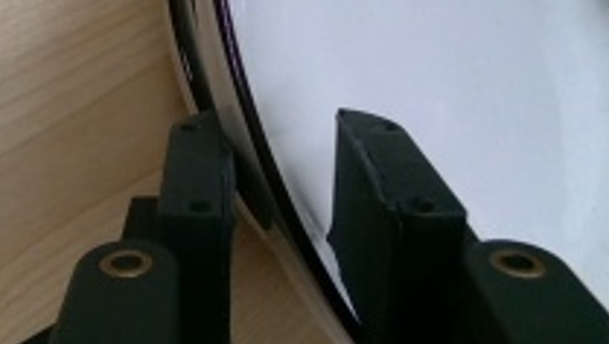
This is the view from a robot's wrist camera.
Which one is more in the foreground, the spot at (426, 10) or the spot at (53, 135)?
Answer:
the spot at (53, 135)
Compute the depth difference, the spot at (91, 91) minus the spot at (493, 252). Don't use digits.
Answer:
sixty-eight millimetres
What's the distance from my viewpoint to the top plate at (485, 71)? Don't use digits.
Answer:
one hundred eighty-four millimetres
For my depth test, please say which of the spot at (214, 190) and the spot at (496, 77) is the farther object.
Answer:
the spot at (496, 77)
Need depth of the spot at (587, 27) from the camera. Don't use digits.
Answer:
two hundred four millimetres
